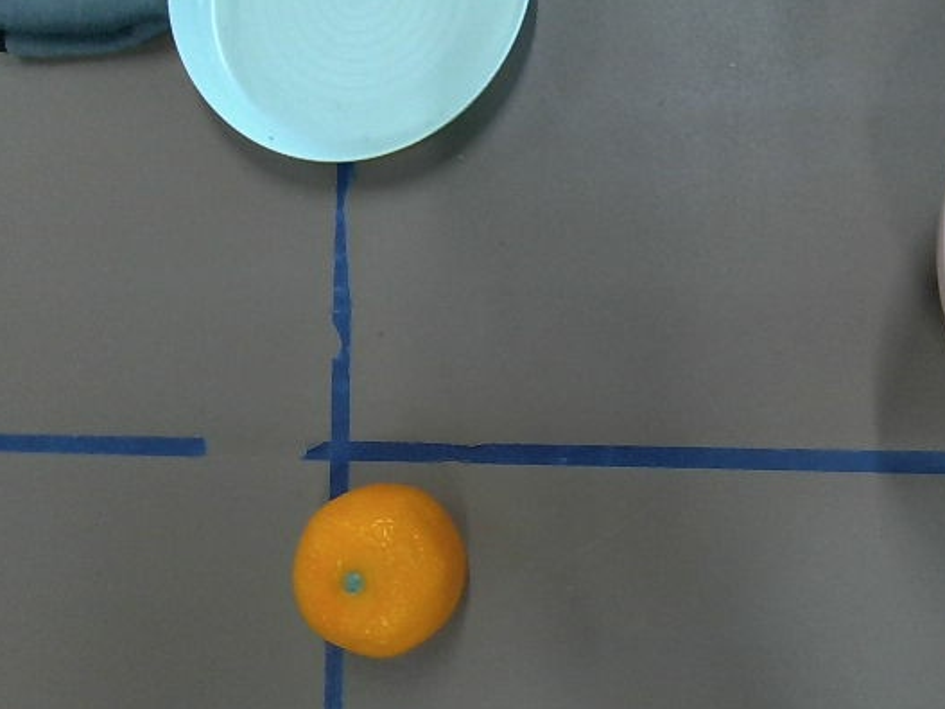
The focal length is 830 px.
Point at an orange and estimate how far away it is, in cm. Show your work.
Position in the image: (381, 557)
Edges: (293, 570), (467, 570)
Apparent size = 467 - 293 = 174 px
Actual size ~ 7.5 cm
Distance = focal length * actual size / apparent size = 830 * 7.5 / 174 = 35.8 cm
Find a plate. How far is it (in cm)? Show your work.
Position in the image: (329, 54)
Edges: (182, 56), (504, 56)
Apparent size = 504 - 182 = 322 px
Actual size ~ 16.3 cm
Distance = focal length * actual size / apparent size = 830 * 16.3 / 322 = 42.0 cm
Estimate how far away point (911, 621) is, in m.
0.366
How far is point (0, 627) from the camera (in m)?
0.437
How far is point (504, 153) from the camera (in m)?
0.402
